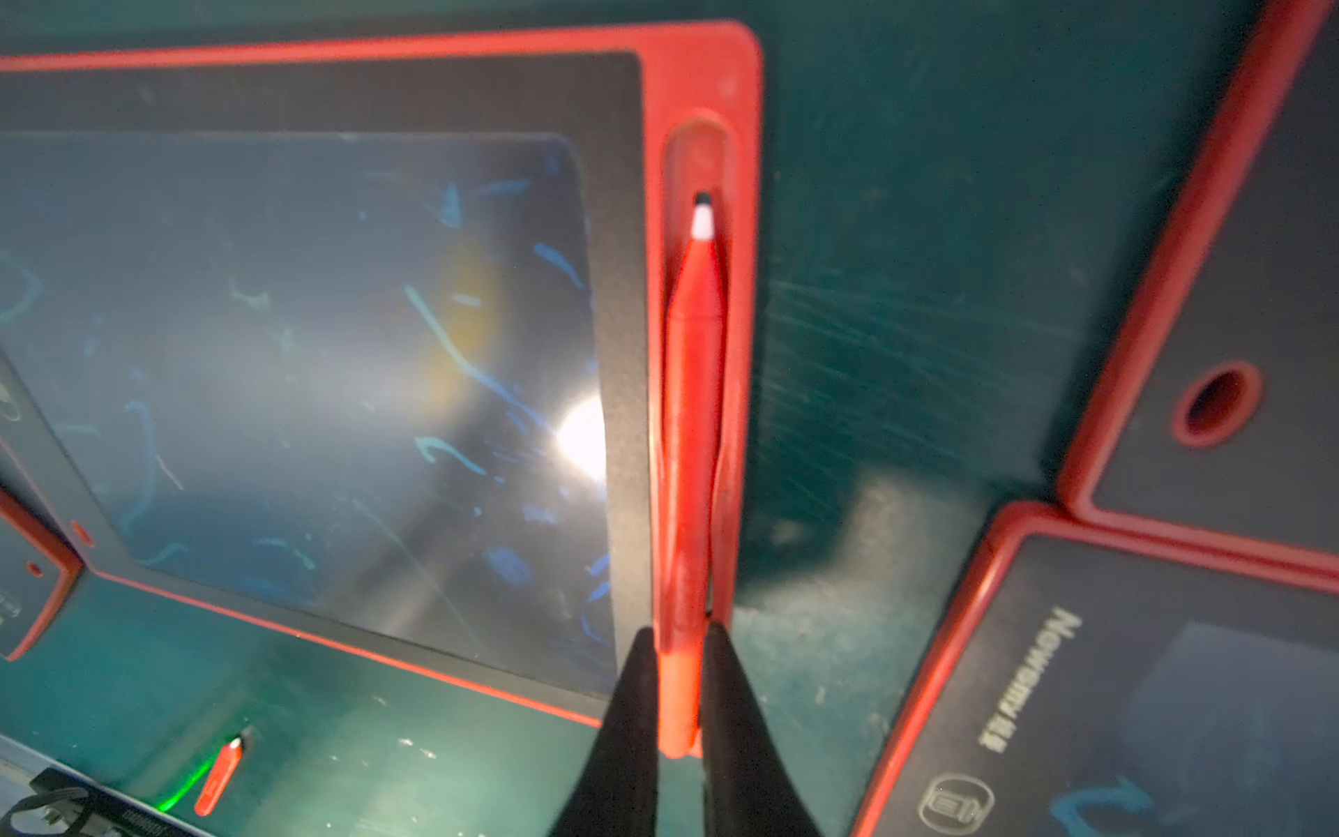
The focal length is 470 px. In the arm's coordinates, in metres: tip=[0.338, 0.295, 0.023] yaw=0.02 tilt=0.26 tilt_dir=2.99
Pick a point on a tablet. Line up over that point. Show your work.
Tablet: at (332, 251)
Where the gripper would land: (694, 667)
Gap right in the picture ≈ -0.075 m
Gap up in the picture ≈ 0.072 m
Picture right, in the arm's axes = (cos(yaw), sin(yaw)) = (cos(0.02), sin(0.02)) = (1.000, 0.020)
Picture up, in the arm's axes = (-sin(yaw), cos(yaw)) = (-0.020, 1.000)
Move = gap right × picture right + gap up × picture up = -0.075 × (1.000, 0.020) + 0.072 × (-0.020, 1.000) = (-0.076, 0.070) m
Target = tip + move = (0.338, 0.295) + (-0.076, 0.070) = (0.262, 0.365) m
Distance to move = √((-0.076)² + 0.070²) = 0.103 m
Lined up to begin with (within 0.02 m)? 0.103 ≥ 0.02, so no
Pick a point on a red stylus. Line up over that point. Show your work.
Red stylus: at (694, 323)
Where the gripper would land: (694, 667)
Gap right in the picture ≈ -0.003 m
Gap up in the picture ≈ 0.066 m
Picture right, in the arm's axes = (cos(yaw), sin(yaw)) = (cos(0.02), sin(0.02)) = (1.000, 0.020)
Picture up, in the arm's axes = (-sin(yaw), cos(yaw)) = (-0.020, 1.000)
Move = gap right × picture right + gap up × picture up = -0.003 × (1.000, 0.020) + 0.066 × (-0.020, 1.000) = (-0.004, 0.066) m
Target = tip + move = (0.338, 0.295) + (-0.004, 0.066) = (0.334, 0.361) m
Distance to move = √((-0.004)² + 0.066²) = 0.066 m
Lined up to begin with (within 0.02 m)? 0.066 ≥ 0.02, so no
